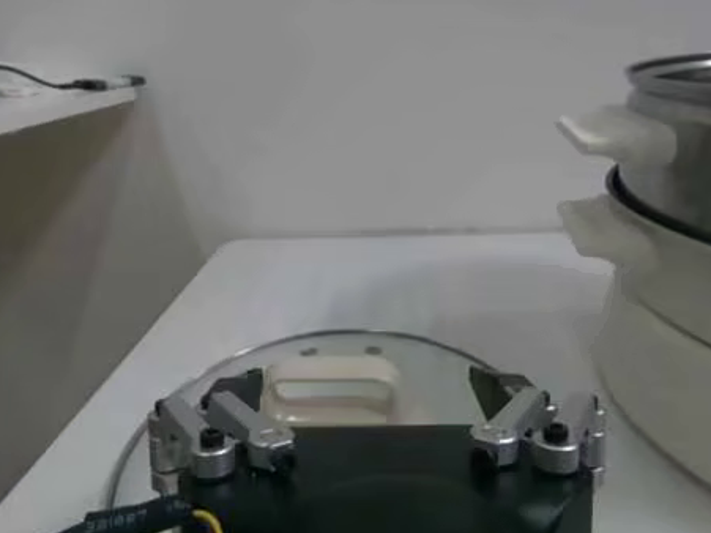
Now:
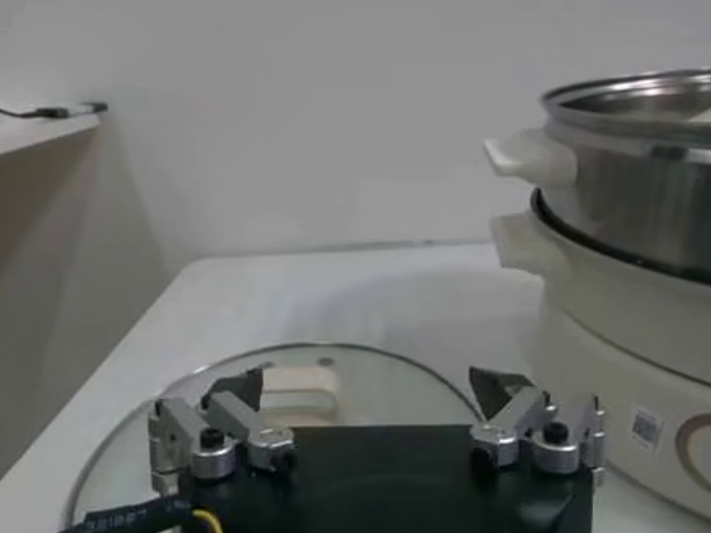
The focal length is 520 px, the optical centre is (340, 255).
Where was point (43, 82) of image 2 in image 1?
[80, 54]
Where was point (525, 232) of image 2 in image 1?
[603, 218]
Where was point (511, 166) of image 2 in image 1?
[597, 143]
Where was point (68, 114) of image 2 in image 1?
[106, 86]
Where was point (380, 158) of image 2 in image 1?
[426, 139]
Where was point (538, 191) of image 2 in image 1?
[615, 173]
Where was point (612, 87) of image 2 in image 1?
[697, 62]
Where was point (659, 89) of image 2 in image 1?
out of view
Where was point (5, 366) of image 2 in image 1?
[37, 342]
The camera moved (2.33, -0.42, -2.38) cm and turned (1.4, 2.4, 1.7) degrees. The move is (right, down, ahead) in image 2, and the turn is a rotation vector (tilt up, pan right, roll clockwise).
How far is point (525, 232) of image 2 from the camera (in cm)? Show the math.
Match in image 1: (603, 218)
Lens distortion: small
Corrected for the turn = (603, 218) rotated by (-1.4, -2.4, -1.7) degrees = (575, 224)
Parallax in x = 575 - 525 = 50 px
Pixels from centre = 575 - 340 = 235 px
Depth = (focal length * move right - pixels from centre * move ahead) / parallax = (520 * 2.33 - 235 * (-2.38)) / 50 = (1211.6 - (-559.3)) / 50 = 1770.9 / 50 = 35.4 cm
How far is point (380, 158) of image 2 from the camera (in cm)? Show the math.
Match in image 1: (426, 139)
Lens distortion: small
Corrected for the turn = (426, 139) rotated by (-1.4, -2.4, -1.7) degrees = (400, 151)
Parallax in x = 400 - 380 = 20 px
Pixels from centre = 400 - 340 = 60 px
Depth = (focal length * move right - pixels from centre * move ahead) / parallax = (520 * 2.33 - 60 * (-2.38)) / 20 = (1211.6 - (-142.8)) / 20 = 1354.4 / 20 = 67.7 cm
